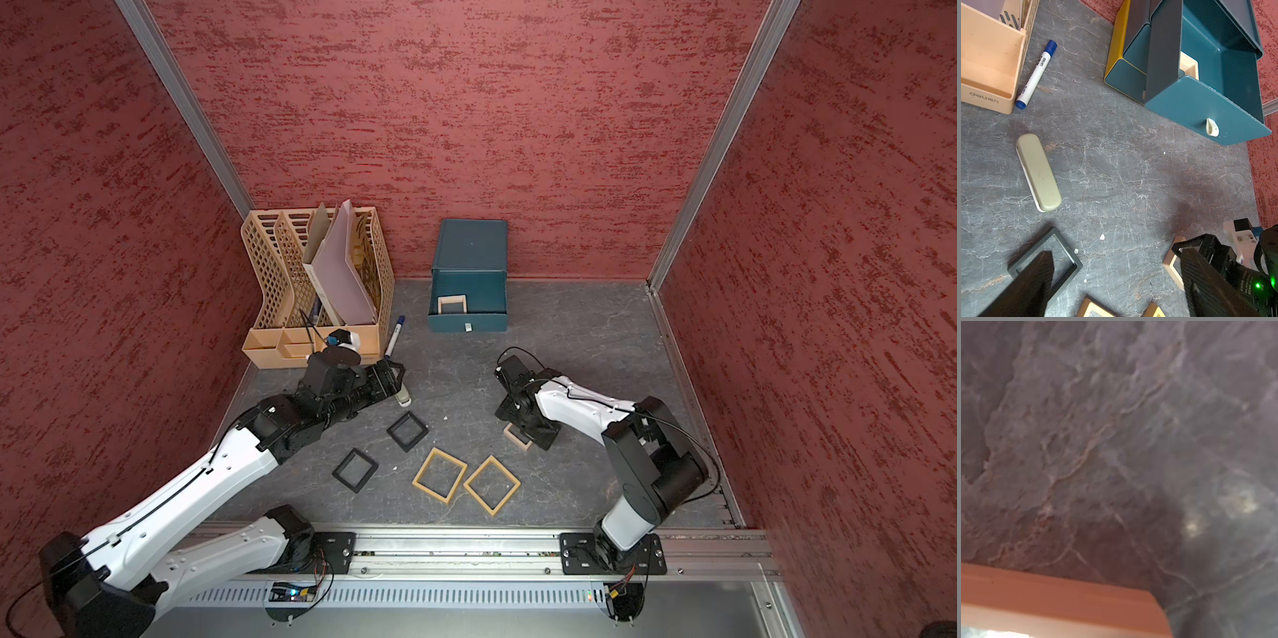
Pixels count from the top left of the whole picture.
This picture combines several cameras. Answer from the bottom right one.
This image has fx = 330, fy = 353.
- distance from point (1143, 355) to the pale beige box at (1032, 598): 6.3 centimetres
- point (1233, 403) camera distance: 9.4 centimetres
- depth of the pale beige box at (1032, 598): 8.1 centimetres
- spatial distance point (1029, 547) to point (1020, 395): 4.0 centimetres
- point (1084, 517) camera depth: 9.4 centimetres
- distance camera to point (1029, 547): 9.3 centimetres
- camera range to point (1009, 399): 8.4 centimetres
